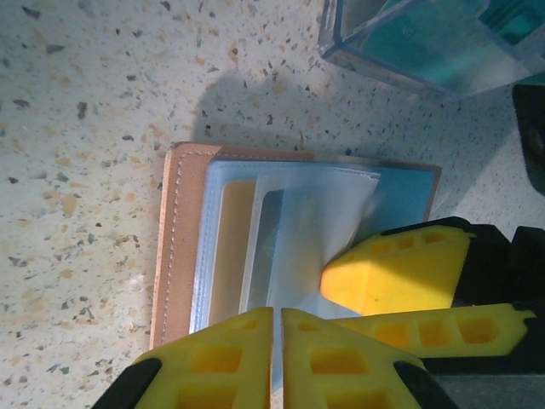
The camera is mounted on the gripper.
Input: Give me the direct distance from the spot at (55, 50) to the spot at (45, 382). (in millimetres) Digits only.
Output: 91
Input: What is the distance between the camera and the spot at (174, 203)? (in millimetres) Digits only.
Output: 103
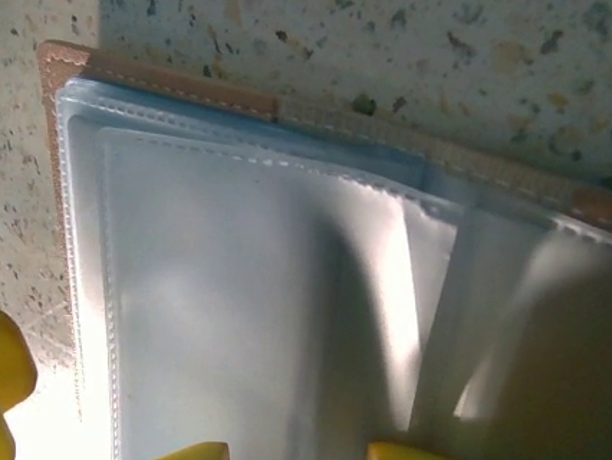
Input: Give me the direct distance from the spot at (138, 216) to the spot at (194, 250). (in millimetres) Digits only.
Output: 15
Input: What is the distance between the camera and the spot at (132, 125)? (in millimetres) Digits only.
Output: 98
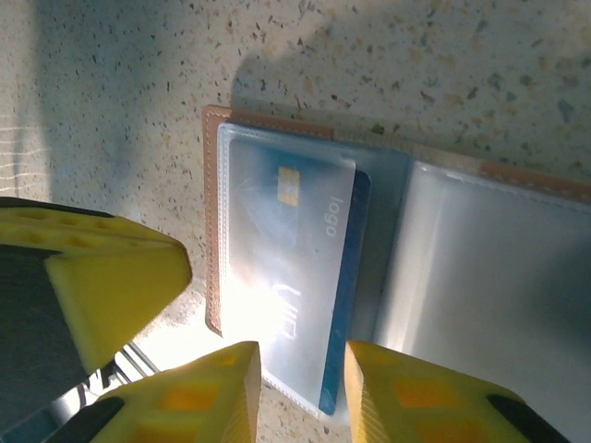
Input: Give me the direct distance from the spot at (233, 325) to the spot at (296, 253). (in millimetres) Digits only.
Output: 56
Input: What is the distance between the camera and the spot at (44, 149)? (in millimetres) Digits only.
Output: 289
